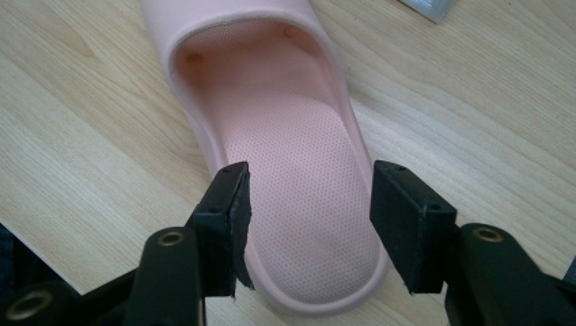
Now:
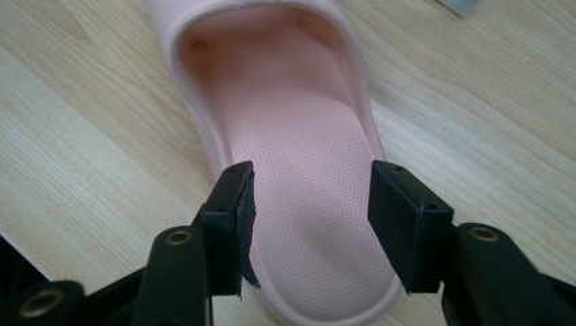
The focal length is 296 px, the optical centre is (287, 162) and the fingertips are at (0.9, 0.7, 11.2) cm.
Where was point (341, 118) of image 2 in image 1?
[325, 119]
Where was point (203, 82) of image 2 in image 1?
[198, 91]
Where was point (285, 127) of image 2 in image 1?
[275, 129]
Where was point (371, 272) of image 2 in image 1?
[358, 257]
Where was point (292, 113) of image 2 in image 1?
[281, 116]
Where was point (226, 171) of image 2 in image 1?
[220, 172]
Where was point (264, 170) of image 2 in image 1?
[258, 170]
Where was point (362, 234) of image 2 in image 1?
[350, 225]
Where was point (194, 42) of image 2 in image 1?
[190, 55]
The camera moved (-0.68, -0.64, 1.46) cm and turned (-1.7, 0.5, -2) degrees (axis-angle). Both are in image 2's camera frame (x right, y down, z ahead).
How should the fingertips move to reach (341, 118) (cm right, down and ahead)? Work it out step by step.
Match in image 1: (325, 119)
Lens distortion: small
With the camera's turn undone = (325, 119) rotated by (1.7, -0.5, 2) degrees = (324, 111)
Disparity in x = 324 - 341 = -17 px
Pixels from centre = 324 - 287 = 37 px
Depth = (focal length · move right - pixels from centre · move ahead) / disparity = (296 · (-0.68) - 37 · 1.46) / (-17) = (-201.28 - 54.02) / (-17) = -255.3 / (-17) = 15.0 cm
Right of the camera = (x - centre x) · depth / focal length = (341 - 287) · 15.0 / 296 = 2.7 cm
Down from the camera = (y - centre y) · depth / focal length = (118 - 162) · 15.0 / 296 = -2.2 cm
From the fingertips = (right, down, depth) - fingertips = (2.7, -2.2, 15.0) - (0.9, 0.7, 11.2) = (1.8, -2.9, 3.8) cm
Between the fingers? no
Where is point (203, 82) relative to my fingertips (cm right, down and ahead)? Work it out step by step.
Match in image 1: (198, 91)
Lens distortion: small
With the camera's turn undone = (198, 91) rotated by (1.7, -0.5, 2) degrees = (197, 78)
Disparity in x = 197 - 203 = -6 px, too small to triangulate
Depth by eye ≈ 15.4 cm
Right of the camera = (x - centre x) · depth / focal length = (203 - 287) · 15.4 / 296 = -4.4 cm
Down from the camera = (y - centre y) · depth / focal length = (82 - 162) · 15.4 / 296 = -4.2 cm
From the fingertips = (right, down, depth) - fingertips = (-4.4, -4.2, 15.4) - (0.9, 0.7, 11.2) = (-5.3, -4.9, 4.2) cm
Between the fingers? no
